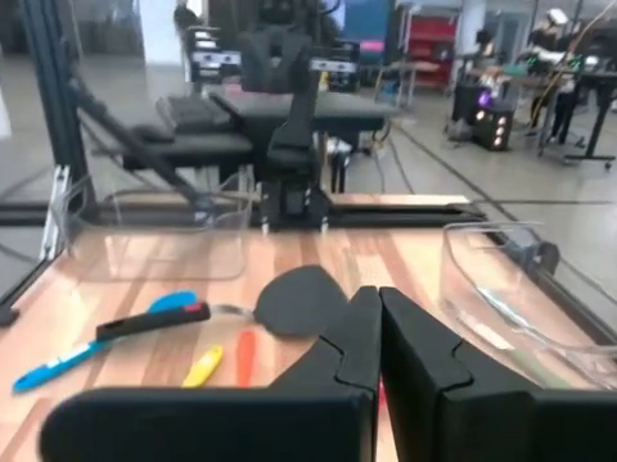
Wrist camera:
The spot at pixel (613, 229) lies at roughly 281.8 centimetres from the camera.
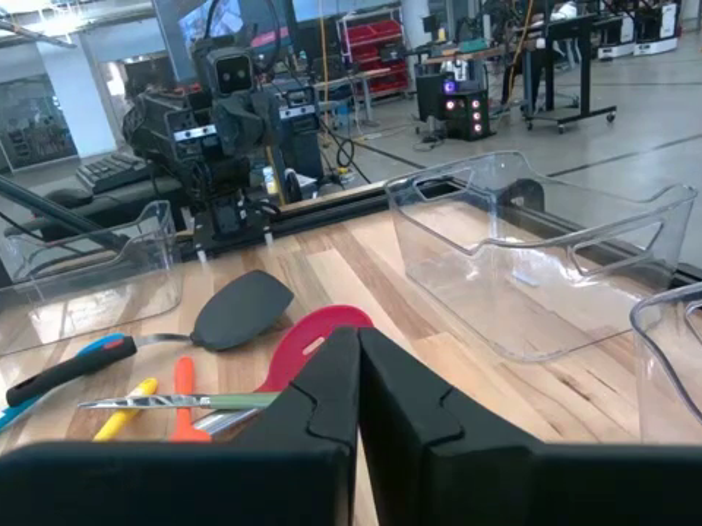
The spot at pixel (50, 47) lies at roughly 382.8 centimetres from the camera.
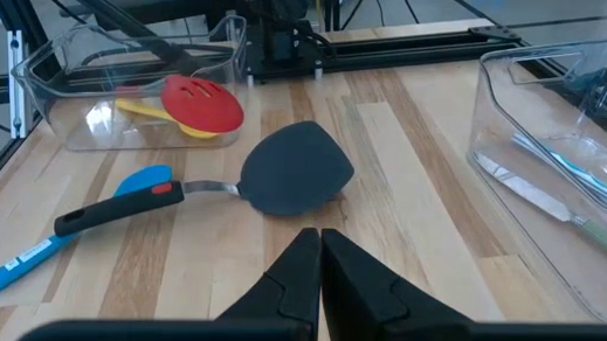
The spot at pixel (67, 224) lies at roughly 32.9 centimetres from the camera.
